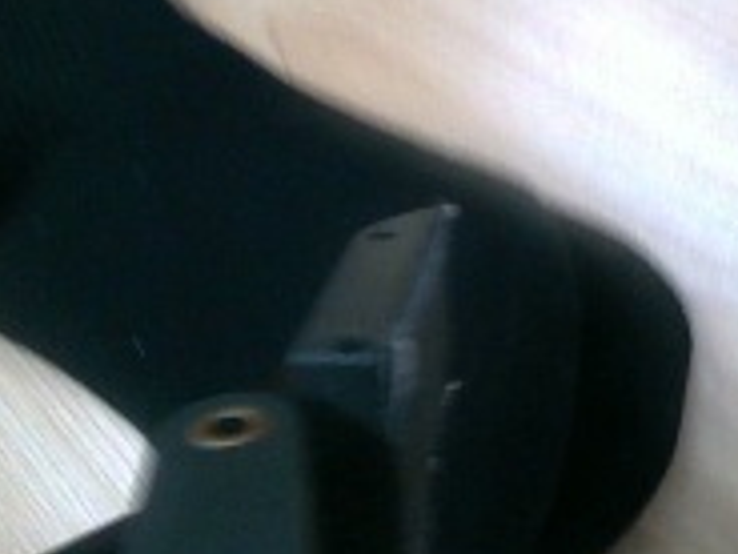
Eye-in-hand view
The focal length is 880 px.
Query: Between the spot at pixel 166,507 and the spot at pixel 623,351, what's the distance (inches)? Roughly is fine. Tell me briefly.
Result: About 4 inches, straight-line.
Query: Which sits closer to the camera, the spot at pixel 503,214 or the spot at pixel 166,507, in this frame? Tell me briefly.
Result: Going with the spot at pixel 166,507.
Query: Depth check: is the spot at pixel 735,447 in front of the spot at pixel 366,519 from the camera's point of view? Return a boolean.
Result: False
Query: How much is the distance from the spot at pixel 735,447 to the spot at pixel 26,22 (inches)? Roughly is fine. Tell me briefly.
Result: The distance is about 8 inches.
